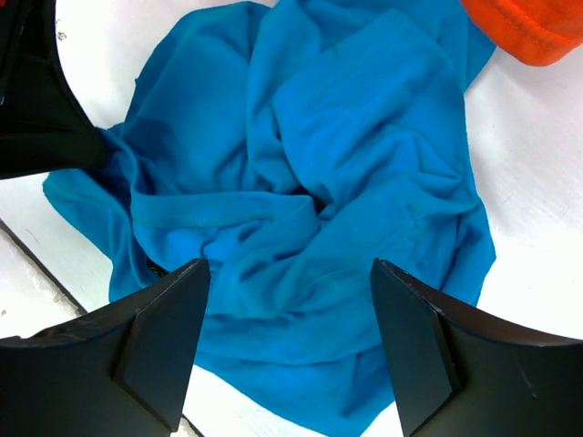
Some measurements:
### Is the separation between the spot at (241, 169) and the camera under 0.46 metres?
yep

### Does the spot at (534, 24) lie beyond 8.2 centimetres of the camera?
yep

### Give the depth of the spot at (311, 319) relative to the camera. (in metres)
0.198 metres, roughly.

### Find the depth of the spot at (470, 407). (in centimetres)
About 6.6 centimetres from the camera.

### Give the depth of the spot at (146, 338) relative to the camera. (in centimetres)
Roughly 8.8 centimetres.

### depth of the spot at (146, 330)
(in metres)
About 0.088 metres from the camera.

